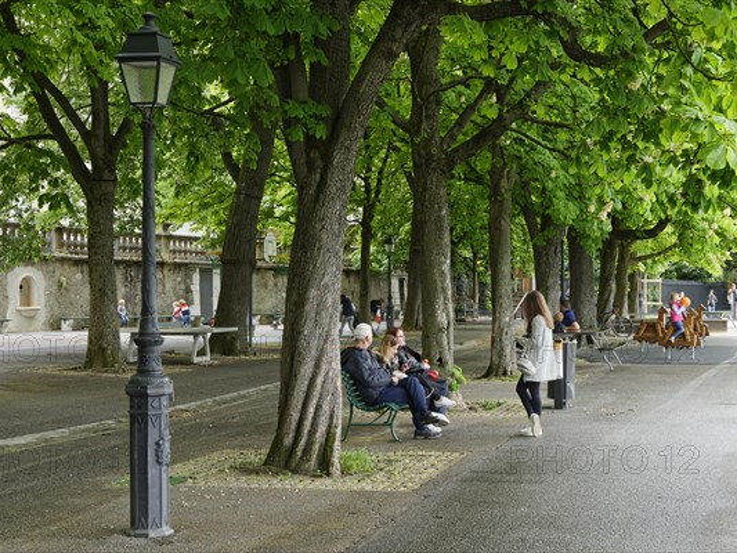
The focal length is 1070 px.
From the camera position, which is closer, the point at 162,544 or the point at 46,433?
the point at 162,544

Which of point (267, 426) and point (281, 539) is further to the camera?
point (267, 426)

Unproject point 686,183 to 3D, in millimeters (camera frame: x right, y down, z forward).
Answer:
(3172, -931, 10662)

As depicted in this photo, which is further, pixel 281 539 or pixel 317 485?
pixel 317 485

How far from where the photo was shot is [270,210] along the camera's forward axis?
38690mm

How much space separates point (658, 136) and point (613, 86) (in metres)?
0.80

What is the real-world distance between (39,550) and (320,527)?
195cm

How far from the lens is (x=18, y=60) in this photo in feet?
58.7

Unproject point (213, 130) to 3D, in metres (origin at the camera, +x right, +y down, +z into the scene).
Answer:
(-3.03, -2.86, 20.94)

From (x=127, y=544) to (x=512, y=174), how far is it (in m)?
15.4

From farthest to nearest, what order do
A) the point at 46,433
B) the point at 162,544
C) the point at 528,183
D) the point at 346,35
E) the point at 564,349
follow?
the point at 528,183 > the point at 564,349 > the point at 46,433 > the point at 346,35 > the point at 162,544

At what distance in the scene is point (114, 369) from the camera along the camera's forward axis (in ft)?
71.0

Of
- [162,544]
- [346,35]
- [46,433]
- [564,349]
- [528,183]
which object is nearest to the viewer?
[162,544]

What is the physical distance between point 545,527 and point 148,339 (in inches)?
125

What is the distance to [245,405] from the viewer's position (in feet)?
54.8

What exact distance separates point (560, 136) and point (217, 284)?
38.6 m

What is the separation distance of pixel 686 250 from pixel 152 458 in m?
36.0

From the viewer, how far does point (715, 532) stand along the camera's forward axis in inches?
296

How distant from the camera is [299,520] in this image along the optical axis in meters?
7.94

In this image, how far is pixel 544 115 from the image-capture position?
2054cm

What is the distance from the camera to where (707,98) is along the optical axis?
9.63 metres

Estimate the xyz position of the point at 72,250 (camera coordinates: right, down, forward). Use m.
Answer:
(-13.35, -1.15, 48.26)

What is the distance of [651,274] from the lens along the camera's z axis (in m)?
70.9
